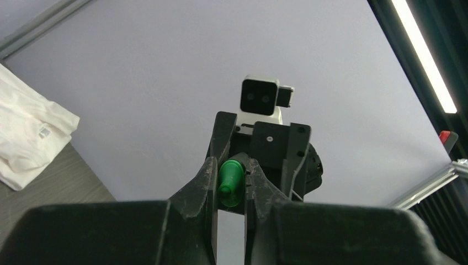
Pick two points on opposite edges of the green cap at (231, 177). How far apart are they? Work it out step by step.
Real size: about 2.7 cm
Edge pixels: (230, 206), (233, 159)
Size in the image = sqrt((233 - 230)^2 + (206 - 159)^2) = 47 px
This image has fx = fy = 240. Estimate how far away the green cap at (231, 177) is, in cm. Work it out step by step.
Distance from the camera = focal length * real size / size in the image = 240 * 2.7 / 47 = 13.8 cm
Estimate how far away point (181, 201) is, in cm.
8.0
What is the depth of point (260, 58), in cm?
68.3
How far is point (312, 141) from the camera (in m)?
0.731
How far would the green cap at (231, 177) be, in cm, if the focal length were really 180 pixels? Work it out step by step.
Distance from the camera = focal length * real size / size in the image = 180 * 2.7 / 47 = 10.3 cm
